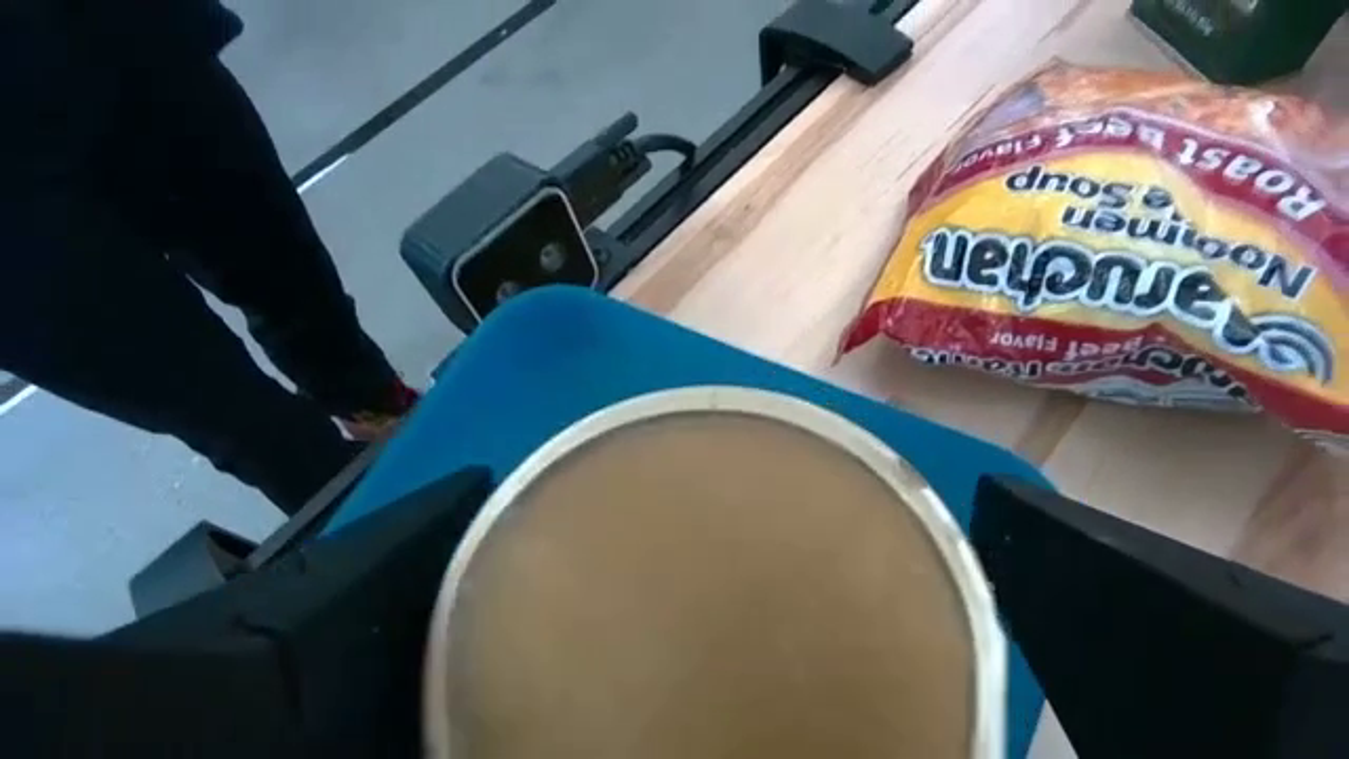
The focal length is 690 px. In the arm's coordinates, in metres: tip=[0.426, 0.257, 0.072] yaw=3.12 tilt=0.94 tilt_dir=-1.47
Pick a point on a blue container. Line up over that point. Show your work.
Blue container: pixel (565, 351)
Going straight down, the gripper lands at: (740, 497)
Offset right in the picture ≈ -0.038 m
Offset up in the picture ≈ 0.042 m
Picture right, in the arm's axes = (cos(yaw), sin(yaw)) = (cos(3.12), sin(3.12)) = (-1.000, 0.022)
Picture up, in the arm's axes = (-sin(yaw), cos(yaw)) = (-0.022, -1.000)
Move = offset right × picture right + offset up × picture up = -0.038 × (-1.000, 0.022) + 0.042 × (-0.022, -1.000) = (0.037, -0.043) m
Goal = tip + move = (0.426, 0.257) + (0.037, -0.043) = (0.463, 0.214) m
Length of the move = √(0.037² + (-0.043)²) = 0.057 m
Lined up to begin with (within 0.02 m)? 0.057 ≥ 0.02, so no
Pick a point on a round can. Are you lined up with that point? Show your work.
Round can: pixel (707, 570)
Going straight down, the gripper lands at: (740, 497)
Offset right in the picture ≈ -0.003 m
Offset up in the picture ≈ -0.021 m
Picture right, in the arm's axes = (cos(yaw), sin(yaw)) = (cos(3.12), sin(3.12)) = (-1.000, 0.022)
Picture up, in the arm's axes = (-sin(yaw), cos(yaw)) = (-0.022, -1.000)
Move = offset right × picture right + offset up × picture up = -0.003 × (-1.000, 0.022) + (-0.021) × (-0.022, -1.000) = (0.003, 0.021) m
Goal = tip + move = (0.426, 0.257) + (0.003, 0.021) = (0.429, 0.278) m
Length of the move = √(0.003² + 0.021²) = 0.021 m
Lined up (within 0.02 m)? 0.021 ≥ 0.02, so no
